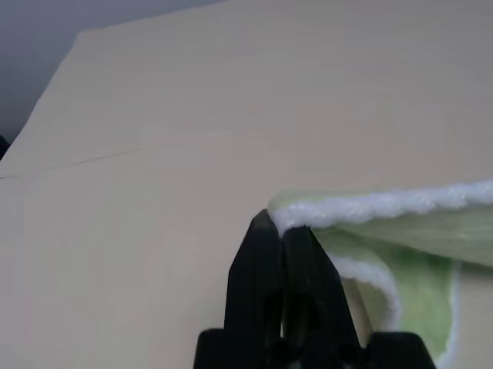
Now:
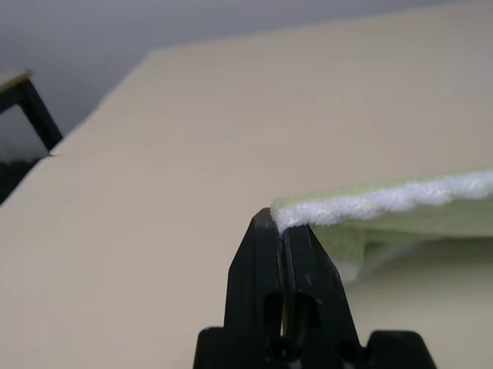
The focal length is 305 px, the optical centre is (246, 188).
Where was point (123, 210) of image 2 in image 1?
[77, 234]
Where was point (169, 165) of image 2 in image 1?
[117, 182]
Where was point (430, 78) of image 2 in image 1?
[354, 77]
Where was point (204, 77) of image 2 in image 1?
[144, 69]
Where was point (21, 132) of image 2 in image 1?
out of view
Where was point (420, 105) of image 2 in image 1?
[342, 110]
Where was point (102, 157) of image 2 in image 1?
[48, 173]
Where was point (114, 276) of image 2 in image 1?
[77, 302]
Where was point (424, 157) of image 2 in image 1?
[338, 168]
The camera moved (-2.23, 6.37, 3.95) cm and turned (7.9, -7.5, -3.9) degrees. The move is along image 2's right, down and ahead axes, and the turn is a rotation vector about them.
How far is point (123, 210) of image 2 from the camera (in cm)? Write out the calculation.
Same point in image 1: (77, 234)
Lens distortion: small
Corrected for the turn = (77, 234) rotated by (-7.9, 7.5, 3.9) degrees = (118, 264)
Disparity in y = 264 - 210 = 54 px
Pixels from centre = 264 - 188 = 76 px
Depth = (focal length × move down - pixels from centre × move ahead) / disparity = (305 × 6.37 - 76 × 3.95) / 54 = (1942.85 - 300.2) / 54 = 1642.65 / 54 = 30.4 cm
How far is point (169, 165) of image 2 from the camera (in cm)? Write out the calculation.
Same point in image 1: (117, 182)
Lens distortion: small
Corrected for the turn = (117, 182) rotated by (-7.9, 7.5, 3.9) degrees = (161, 216)
Disparity in y = 216 - 165 = 51 px
Pixels from centre = 216 - 188 = 28 px
Depth = (focal length × move down - pixels from centre × move ahead) / disparity = (305 × 6.37 - 28 × 3.95) / 51 = (1942.85 - 110.6) / 51 = 1832.25 / 51 = 35.9 cm
